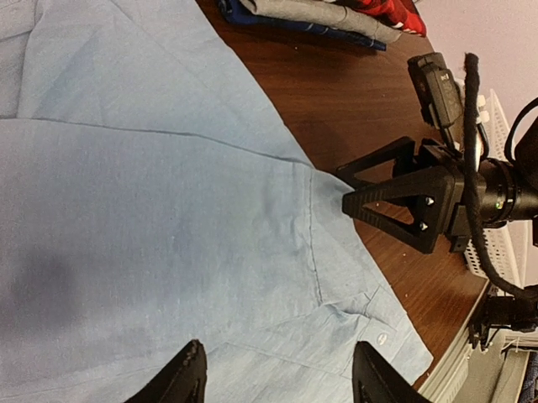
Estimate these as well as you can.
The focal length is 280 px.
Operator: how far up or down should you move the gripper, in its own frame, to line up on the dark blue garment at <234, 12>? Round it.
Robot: 16 cm up
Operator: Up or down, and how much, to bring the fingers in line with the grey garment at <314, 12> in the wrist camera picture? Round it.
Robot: 16 cm up
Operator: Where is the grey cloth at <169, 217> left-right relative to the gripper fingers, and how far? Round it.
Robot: 7 cm left
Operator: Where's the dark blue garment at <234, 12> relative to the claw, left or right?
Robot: left
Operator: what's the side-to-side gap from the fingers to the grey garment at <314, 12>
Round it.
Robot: 3 cm right
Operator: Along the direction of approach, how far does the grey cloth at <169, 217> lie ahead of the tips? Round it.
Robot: 8 cm
